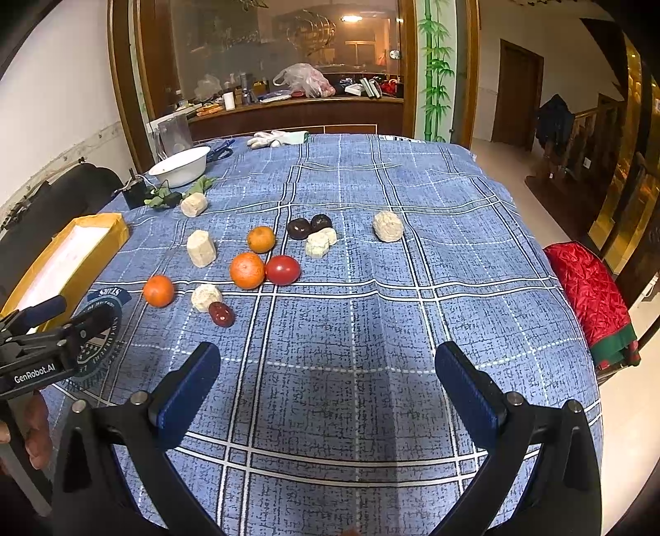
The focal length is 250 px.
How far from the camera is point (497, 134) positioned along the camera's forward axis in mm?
3085

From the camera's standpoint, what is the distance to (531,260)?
0.753 ft

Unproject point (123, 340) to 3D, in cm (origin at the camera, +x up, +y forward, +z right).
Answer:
(-7.2, 19.8, -21.4)

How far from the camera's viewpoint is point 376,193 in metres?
0.370

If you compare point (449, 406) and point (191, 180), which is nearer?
point (449, 406)

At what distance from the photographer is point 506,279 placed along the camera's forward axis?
0.219m

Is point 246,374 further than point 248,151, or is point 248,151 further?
point 248,151

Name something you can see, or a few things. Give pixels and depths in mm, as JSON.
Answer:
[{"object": "red tomato", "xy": [283, 270], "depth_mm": 231}, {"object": "larger orange", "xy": [246, 270], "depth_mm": 228}]

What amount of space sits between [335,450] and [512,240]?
30.3 cm

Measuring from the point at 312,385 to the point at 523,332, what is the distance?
0.185 meters

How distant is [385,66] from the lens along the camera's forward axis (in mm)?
771

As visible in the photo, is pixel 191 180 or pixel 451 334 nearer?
pixel 451 334

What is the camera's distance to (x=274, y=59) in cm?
81.3

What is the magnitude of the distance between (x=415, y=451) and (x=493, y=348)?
4.14 inches

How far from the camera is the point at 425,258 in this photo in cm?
25.9

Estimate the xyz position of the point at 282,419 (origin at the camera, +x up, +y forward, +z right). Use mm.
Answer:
(-101, 151, -30)

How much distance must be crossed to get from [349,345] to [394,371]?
41mm

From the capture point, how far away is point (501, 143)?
10.474 feet
